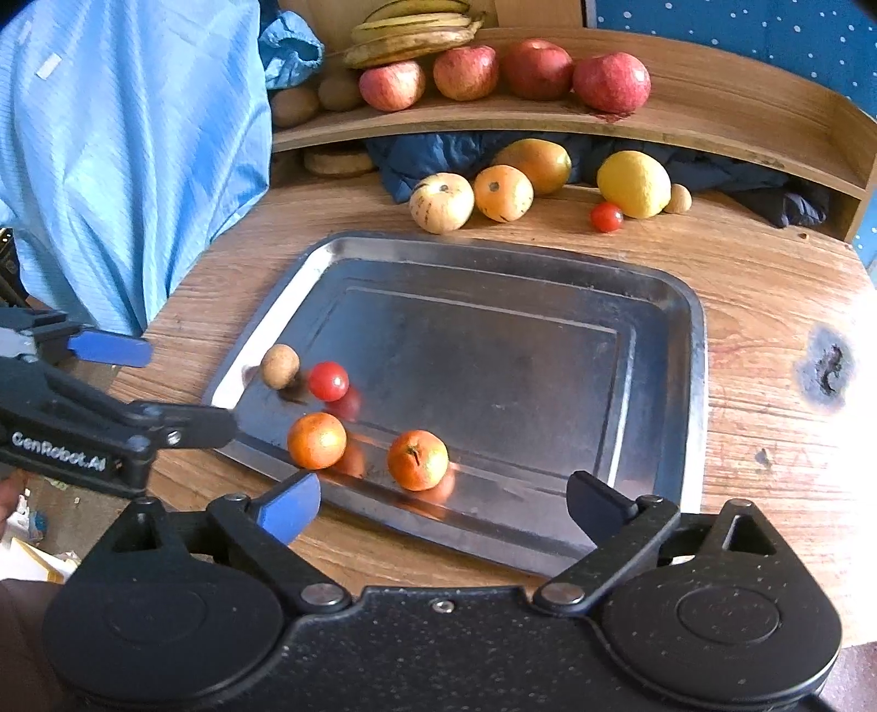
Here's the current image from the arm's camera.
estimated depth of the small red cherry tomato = 23 centimetres.
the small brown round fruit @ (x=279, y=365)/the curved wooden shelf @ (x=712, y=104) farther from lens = The curved wooden shelf.
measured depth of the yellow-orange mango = 29 centimetres.
